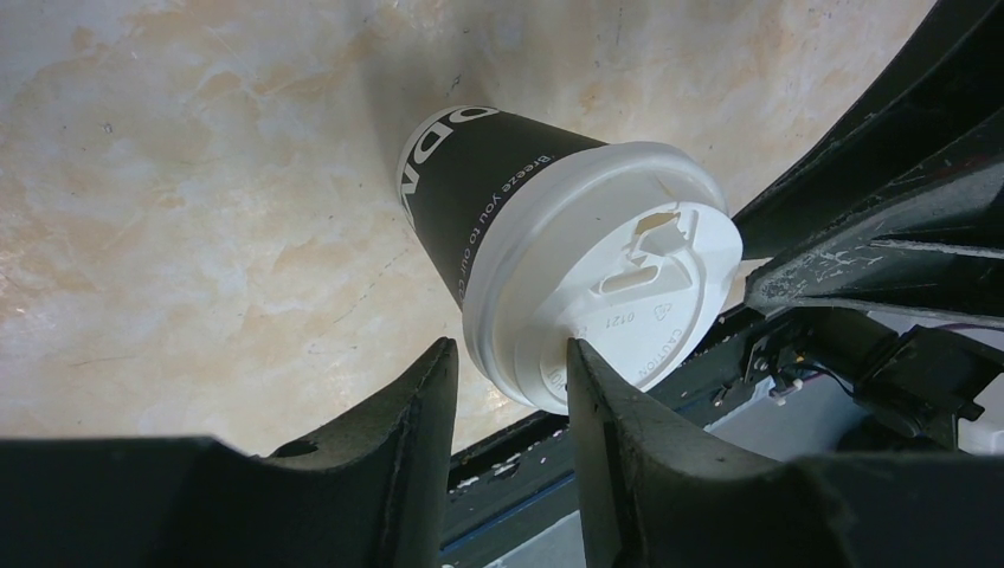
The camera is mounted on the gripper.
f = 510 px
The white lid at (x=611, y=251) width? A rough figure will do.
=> Best guess: 8 cm.
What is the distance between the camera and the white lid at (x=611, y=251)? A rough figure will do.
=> That's 13 cm.
